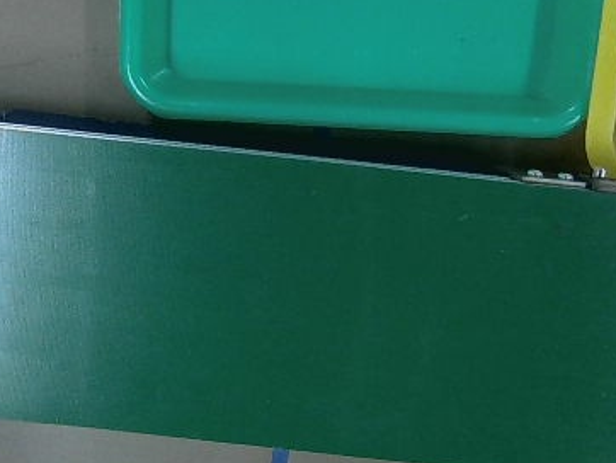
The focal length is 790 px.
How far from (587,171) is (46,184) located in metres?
0.294

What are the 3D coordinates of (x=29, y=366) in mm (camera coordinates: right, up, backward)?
(-142, -69, -397)

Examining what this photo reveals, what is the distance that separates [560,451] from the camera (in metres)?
0.409

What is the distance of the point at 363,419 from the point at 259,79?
0.192m

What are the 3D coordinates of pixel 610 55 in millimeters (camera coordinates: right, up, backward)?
(157, 91, -413)

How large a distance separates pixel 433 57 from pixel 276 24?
3.46 inches

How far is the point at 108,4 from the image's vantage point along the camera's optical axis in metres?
0.428

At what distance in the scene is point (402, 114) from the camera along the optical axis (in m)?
0.419

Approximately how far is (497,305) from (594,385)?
0.066 m

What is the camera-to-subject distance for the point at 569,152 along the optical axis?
448 mm

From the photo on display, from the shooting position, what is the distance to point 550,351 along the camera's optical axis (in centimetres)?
39.9

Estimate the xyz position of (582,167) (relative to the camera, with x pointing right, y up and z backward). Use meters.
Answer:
(0.155, 0.036, -0.450)

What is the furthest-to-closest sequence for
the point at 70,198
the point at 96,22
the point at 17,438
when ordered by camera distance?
the point at 17,438
the point at 96,22
the point at 70,198

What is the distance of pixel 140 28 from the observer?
41.0 centimetres

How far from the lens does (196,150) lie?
0.375 m

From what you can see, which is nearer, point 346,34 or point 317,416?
point 317,416

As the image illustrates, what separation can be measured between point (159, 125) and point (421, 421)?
214mm

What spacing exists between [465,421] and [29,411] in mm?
224

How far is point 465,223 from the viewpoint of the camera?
0.385 meters

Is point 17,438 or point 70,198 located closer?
point 70,198

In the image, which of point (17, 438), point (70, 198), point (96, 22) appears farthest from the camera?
point (17, 438)

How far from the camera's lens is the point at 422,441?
0.407 meters

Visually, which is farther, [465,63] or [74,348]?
[465,63]
